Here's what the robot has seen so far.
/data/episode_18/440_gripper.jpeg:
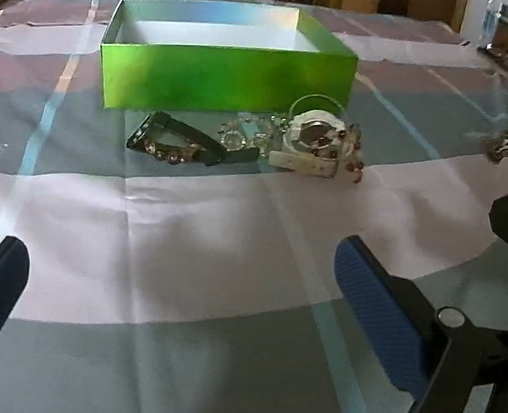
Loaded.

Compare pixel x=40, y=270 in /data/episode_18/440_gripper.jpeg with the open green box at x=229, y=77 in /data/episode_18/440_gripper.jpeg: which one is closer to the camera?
pixel x=40, y=270 in /data/episode_18/440_gripper.jpeg
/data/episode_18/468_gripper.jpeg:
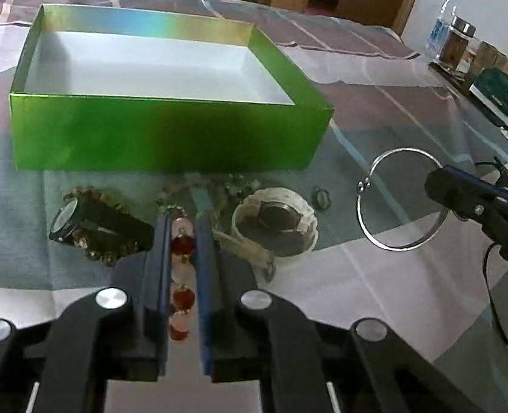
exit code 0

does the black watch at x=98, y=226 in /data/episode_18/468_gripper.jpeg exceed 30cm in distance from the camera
No.
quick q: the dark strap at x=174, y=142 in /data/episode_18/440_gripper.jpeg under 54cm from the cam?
Yes.
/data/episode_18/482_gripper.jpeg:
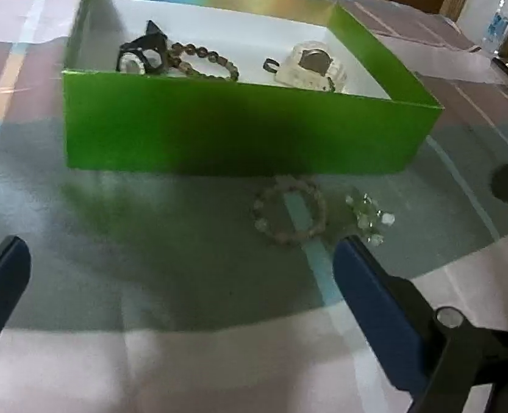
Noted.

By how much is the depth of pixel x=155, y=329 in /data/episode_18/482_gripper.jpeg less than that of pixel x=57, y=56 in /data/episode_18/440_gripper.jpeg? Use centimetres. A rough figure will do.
27
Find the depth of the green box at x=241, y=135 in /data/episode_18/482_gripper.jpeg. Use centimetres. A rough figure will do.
23
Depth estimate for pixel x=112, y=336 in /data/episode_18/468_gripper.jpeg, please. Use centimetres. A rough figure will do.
7
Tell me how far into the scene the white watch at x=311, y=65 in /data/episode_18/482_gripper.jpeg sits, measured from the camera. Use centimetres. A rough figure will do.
36
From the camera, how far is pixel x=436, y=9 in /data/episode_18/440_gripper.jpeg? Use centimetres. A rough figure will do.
277
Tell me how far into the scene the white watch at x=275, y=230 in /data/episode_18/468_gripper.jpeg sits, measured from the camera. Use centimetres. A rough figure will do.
31
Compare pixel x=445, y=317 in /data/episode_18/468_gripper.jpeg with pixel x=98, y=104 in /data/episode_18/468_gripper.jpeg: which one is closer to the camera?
pixel x=98, y=104 in /data/episode_18/468_gripper.jpeg
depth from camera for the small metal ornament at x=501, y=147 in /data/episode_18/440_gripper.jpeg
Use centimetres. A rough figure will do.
43
